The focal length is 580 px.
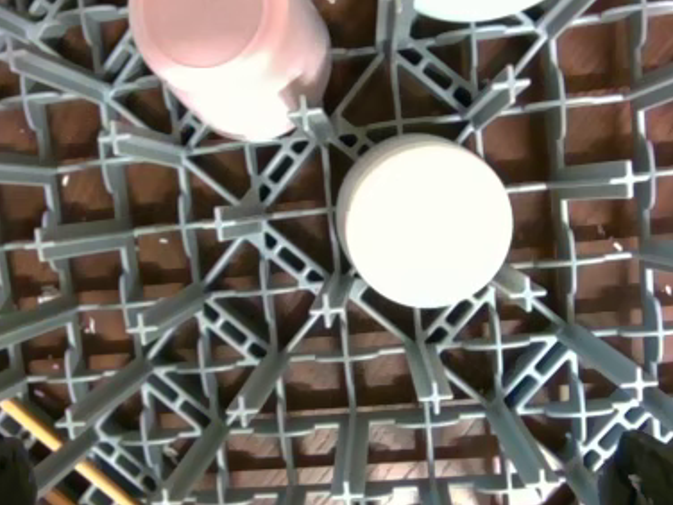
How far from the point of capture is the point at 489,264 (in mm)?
189

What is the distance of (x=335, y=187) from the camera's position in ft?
0.985

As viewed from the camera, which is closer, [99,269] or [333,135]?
[333,135]

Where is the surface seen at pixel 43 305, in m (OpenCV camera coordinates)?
(-0.149, 0.027, 0.287)

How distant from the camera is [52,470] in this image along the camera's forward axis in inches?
11.25

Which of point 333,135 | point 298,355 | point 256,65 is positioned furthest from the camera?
point 298,355

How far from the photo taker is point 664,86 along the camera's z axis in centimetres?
25.1

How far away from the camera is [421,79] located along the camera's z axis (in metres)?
0.287

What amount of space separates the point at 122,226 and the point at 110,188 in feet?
0.069

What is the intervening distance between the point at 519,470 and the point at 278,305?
0.143 metres

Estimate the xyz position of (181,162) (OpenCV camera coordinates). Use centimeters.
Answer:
(-8.0, -4.7, 29.9)

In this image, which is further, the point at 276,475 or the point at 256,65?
the point at 276,475

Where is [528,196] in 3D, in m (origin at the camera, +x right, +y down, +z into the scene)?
(0.097, -0.028, 0.299)

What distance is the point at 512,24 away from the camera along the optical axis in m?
0.286

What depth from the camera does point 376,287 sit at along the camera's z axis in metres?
0.193

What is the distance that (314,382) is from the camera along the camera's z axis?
0.318m

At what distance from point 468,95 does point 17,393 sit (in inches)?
11.39

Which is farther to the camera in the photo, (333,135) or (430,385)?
(333,135)

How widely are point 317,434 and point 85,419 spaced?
12.2 cm

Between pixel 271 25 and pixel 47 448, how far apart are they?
272mm

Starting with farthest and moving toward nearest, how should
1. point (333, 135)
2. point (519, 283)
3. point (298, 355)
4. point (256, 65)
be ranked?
point (298, 355) > point (333, 135) > point (519, 283) > point (256, 65)

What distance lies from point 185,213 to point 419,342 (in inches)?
5.44

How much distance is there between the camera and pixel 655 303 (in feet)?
0.946
